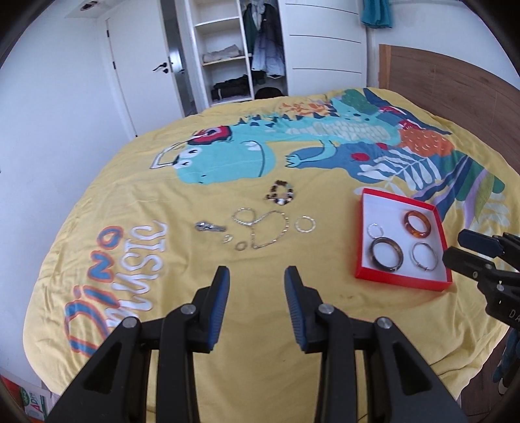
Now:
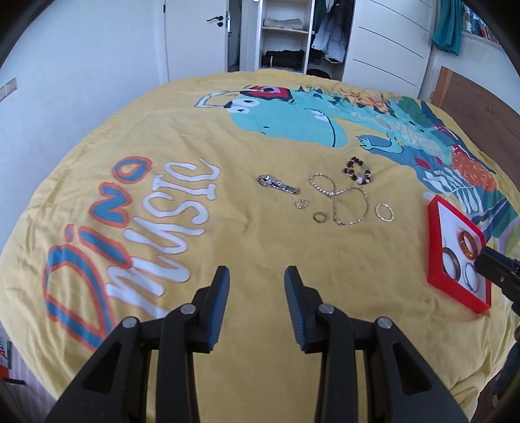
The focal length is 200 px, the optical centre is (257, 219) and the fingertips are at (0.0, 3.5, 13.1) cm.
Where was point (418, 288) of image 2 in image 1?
[339, 287]
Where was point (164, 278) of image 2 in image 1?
[138, 310]
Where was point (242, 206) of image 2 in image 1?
[183, 251]
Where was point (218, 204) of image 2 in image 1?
[167, 254]
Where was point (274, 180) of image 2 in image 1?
[206, 224]
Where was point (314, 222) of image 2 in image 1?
[235, 251]
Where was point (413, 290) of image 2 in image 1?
[333, 290]
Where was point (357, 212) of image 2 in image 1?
[275, 233]
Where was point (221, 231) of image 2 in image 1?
[168, 273]
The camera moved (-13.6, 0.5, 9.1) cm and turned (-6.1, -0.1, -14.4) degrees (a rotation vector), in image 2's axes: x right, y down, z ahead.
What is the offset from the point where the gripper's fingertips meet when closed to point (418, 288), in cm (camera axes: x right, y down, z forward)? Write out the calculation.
Same point in image 1: (339, 287)
Lens distortion: too large to triangulate
Estimated depth ≈ 21.5 cm
Right of the camera ≈ 24.4 cm
Down from the camera ≈ 10.4 cm
Offset = (right, down, depth) − fingertips = (24.4, 10.4, 21.5) − (0.0, 3.5, 13.1) = (24.4, 6.9, 8.4) cm
If I closed now, would that point be between the fingertips? no
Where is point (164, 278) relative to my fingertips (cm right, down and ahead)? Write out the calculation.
Same point in image 1: (138, 310)
Lens distortion: too large to triangulate
Estimated depth ≈ 20.9 cm
Right of the camera ≈ -10.8 cm
Down from the camera ≈ 6.9 cm
Offset = (right, down, depth) − fingertips = (-10.8, 6.9, 20.9) − (0.0, 3.5, 13.1) = (-10.8, 3.4, 7.8) cm
If I closed now, would that point be between the fingertips? no
